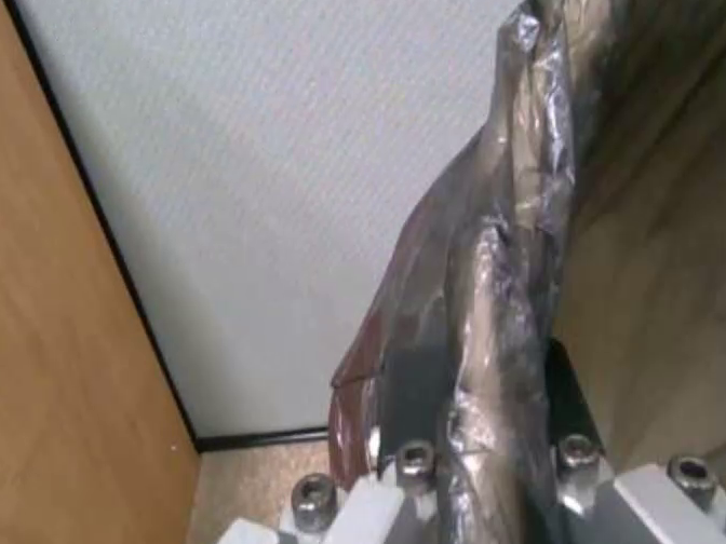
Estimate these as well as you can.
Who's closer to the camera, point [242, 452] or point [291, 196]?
Pretty sure it's point [291, 196].

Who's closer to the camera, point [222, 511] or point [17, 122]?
Pretty sure it's point [17, 122].

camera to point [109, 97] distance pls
Close to 38.6 cm.

